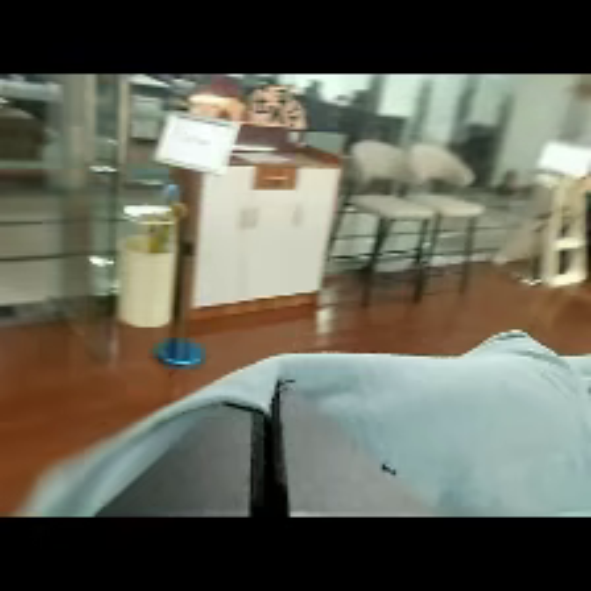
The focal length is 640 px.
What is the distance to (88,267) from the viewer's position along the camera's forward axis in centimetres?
287.3

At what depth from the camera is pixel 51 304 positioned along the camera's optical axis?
9.827 feet

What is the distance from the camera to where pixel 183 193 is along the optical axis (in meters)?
2.999

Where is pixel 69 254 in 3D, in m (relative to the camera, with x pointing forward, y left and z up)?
(2.856, 0.925, 0.232)

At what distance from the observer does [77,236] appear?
2.821 m

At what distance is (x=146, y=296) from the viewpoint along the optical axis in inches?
117.46

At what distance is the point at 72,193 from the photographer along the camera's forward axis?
2734 millimetres

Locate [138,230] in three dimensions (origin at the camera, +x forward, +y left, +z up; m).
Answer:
(2.908, 0.627, 0.345)

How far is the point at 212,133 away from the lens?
2412 mm

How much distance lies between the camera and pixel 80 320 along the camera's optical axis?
2.977 m

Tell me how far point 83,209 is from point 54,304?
0.515m

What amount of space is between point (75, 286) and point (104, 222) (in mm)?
337

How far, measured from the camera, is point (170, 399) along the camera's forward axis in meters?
2.559

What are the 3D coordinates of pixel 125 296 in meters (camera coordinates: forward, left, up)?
(3.002, 0.710, 0.043)
